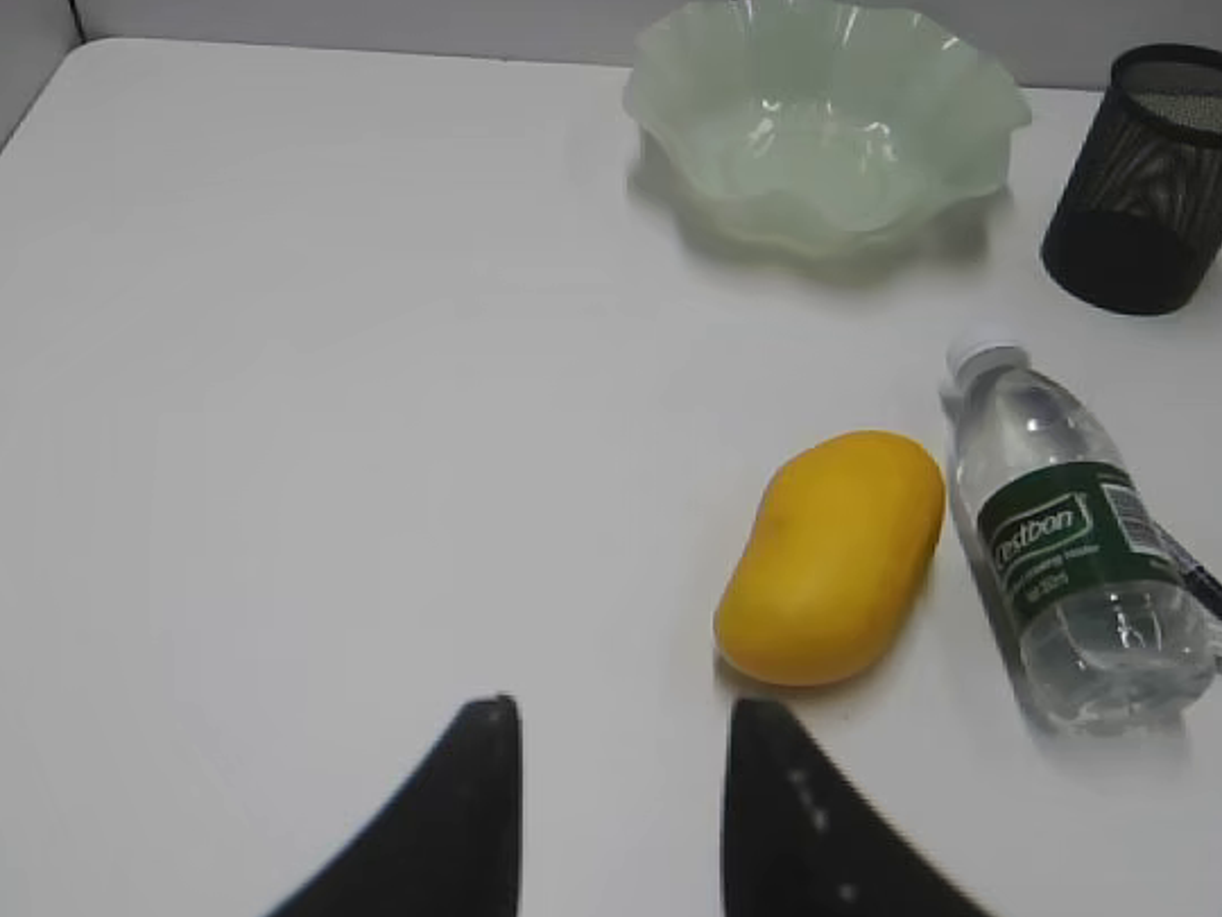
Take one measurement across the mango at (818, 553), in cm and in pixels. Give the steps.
True size ≈ 6.0 cm
Edges: (755, 527), (914, 593)
Size in the image = sqrt((914 - 755)^2 + (593 - 527)^2) = 172 px
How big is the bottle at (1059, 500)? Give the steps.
True size ≈ 17.2 cm
Edges: (997, 332), (1142, 722)
Size in the image = sqrt((1142 - 997)^2 + (722 - 332)^2) = 416 px
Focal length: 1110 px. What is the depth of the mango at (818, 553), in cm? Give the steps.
Depth = focal length * true size / size in the image = 1110 * 6.0 / 172 = 38.7 cm
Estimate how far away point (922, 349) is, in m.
0.529
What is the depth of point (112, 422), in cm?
46.8
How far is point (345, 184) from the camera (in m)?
0.588
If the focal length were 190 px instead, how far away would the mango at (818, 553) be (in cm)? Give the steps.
Depth = focal length * true size / size in the image = 190 * 6.0 / 172 = 6.6 cm
